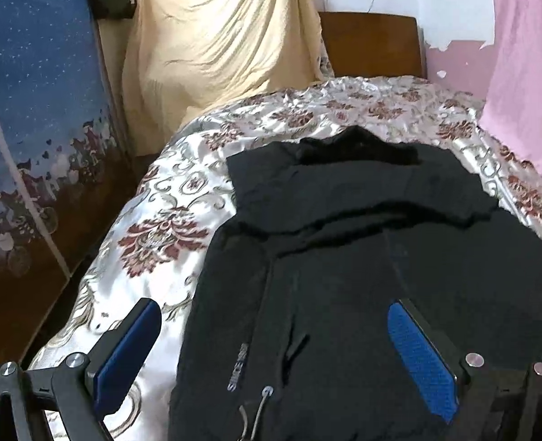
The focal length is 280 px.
point (x=306, y=349) depth estimate: 195 mm
distance from camera to point (x=76, y=102): 820 mm
point (x=76, y=102) ↔ point (x=306, y=349) distance: 1146 mm
point (x=365, y=179) range from camera: 403 mm
d(point (x=344, y=106), point (x=308, y=28)): 839 mm
point (x=292, y=143) to point (x=365, y=179) dist: 235 mm
